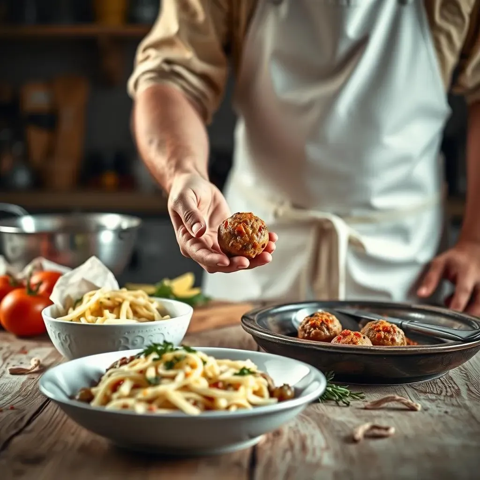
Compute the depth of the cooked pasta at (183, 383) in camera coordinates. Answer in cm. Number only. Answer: 90.7
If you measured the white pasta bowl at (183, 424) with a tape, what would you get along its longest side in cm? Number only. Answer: 23.7
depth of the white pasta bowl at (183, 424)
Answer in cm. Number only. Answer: 84.7
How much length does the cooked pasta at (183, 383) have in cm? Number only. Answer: 18.9
